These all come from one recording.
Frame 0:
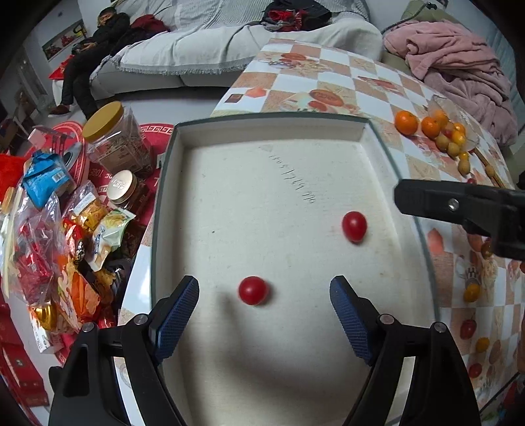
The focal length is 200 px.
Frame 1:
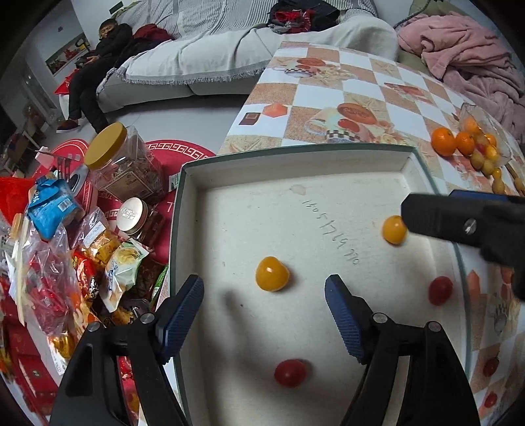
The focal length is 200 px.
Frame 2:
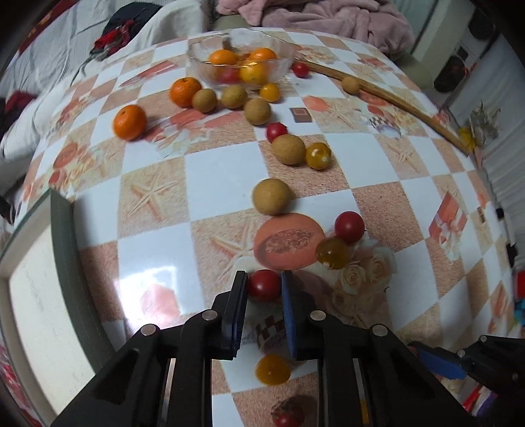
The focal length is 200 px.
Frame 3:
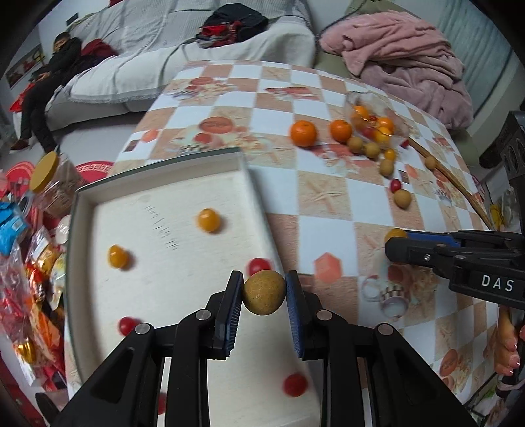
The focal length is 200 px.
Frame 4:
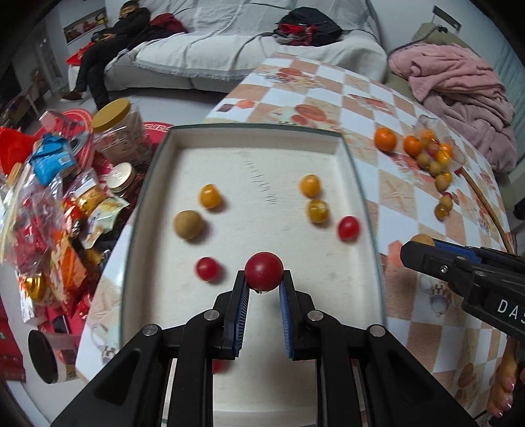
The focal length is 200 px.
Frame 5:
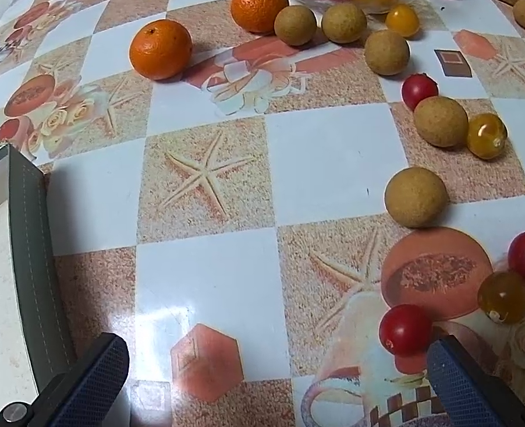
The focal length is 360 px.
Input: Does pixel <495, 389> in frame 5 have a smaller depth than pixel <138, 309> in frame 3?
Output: Yep.
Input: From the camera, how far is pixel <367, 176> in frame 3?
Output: Roughly 250 millimetres.
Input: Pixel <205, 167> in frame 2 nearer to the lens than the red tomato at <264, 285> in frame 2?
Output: Nope.
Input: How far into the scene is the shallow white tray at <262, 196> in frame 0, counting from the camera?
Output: Roughly 173 millimetres.
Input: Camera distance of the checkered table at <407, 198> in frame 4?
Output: Roughly 225 millimetres.
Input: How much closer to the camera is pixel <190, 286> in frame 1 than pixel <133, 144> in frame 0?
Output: 243 millimetres.
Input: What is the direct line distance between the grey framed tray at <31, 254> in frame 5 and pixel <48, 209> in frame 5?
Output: Roughly 44 millimetres.
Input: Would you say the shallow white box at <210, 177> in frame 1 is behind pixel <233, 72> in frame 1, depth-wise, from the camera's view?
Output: Nope.
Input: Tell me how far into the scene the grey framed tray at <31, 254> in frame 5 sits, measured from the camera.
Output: Roughly 141 millimetres.
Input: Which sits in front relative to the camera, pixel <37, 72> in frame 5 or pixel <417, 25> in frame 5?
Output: Pixel <417, 25> in frame 5.
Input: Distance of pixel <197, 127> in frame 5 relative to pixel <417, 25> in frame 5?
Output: Roughly 149 millimetres.
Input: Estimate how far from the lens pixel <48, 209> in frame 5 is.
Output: Roughly 178 millimetres.
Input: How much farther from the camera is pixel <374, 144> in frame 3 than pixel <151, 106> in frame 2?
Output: 70 millimetres.
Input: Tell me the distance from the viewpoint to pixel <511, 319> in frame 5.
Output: Roughly 110 millimetres.
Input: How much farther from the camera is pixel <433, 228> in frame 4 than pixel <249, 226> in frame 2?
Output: 66 millimetres.
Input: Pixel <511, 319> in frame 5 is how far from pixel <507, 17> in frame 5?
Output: Roughly 236 millimetres.
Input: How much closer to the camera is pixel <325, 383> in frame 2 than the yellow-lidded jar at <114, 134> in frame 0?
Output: 236 millimetres.
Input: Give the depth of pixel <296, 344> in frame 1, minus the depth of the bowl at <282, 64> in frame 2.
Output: -42 millimetres.
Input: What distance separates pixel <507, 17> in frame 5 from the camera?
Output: Roughly 201 millimetres.
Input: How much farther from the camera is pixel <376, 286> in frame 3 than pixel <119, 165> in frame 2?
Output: 33 millimetres.
